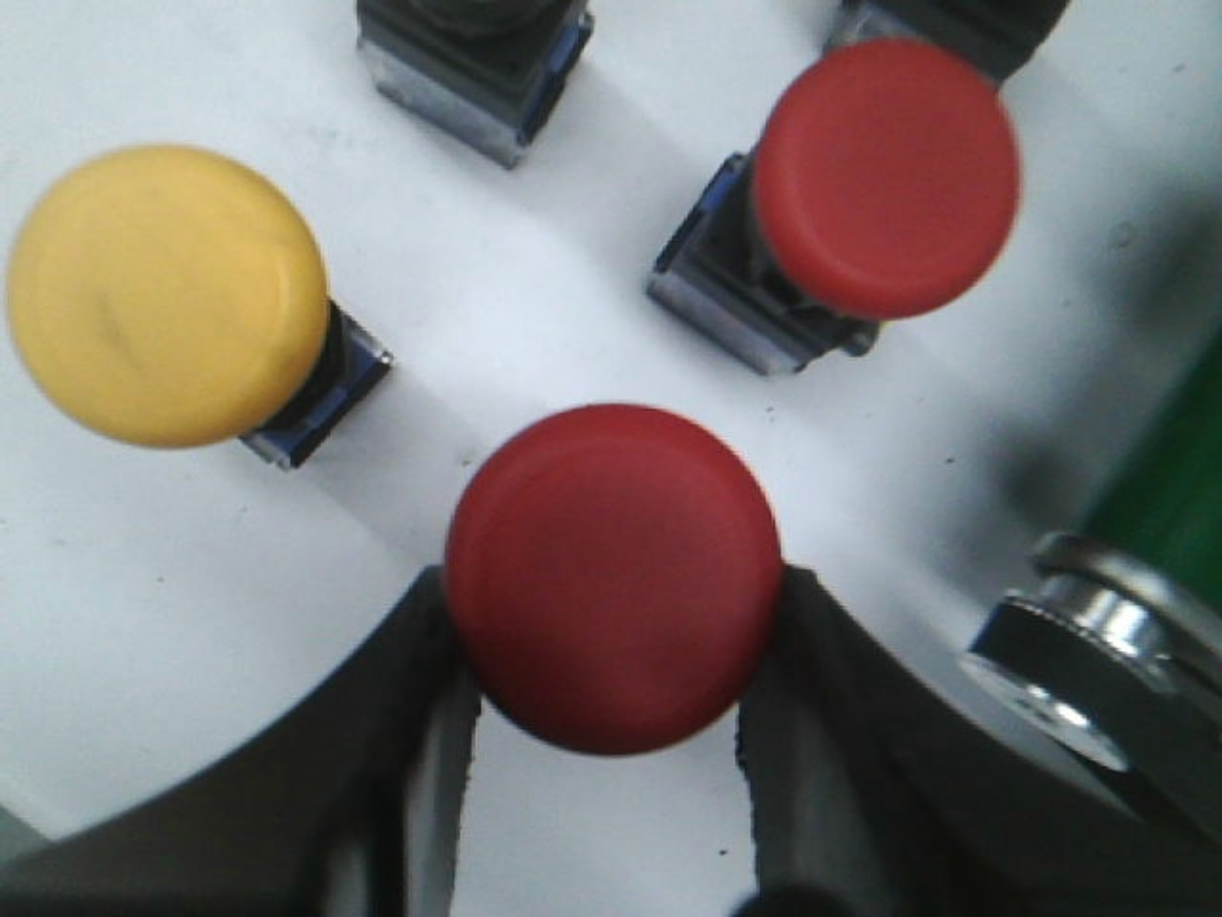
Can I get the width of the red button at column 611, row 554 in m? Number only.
0.040
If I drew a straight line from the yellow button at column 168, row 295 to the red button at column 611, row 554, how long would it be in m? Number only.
0.064
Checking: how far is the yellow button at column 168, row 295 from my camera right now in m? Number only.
0.117
